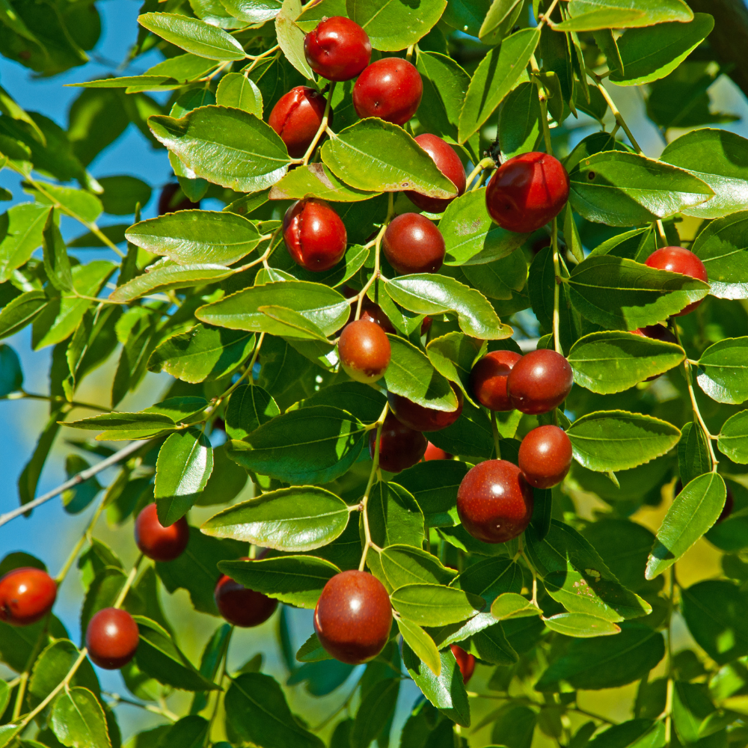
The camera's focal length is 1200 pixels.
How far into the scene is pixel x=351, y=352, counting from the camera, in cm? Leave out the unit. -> 33.0
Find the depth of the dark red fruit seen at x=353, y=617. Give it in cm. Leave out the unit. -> 32.6
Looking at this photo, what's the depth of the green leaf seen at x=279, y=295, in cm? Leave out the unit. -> 34.2
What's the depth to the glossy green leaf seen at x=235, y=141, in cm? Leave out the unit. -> 36.5
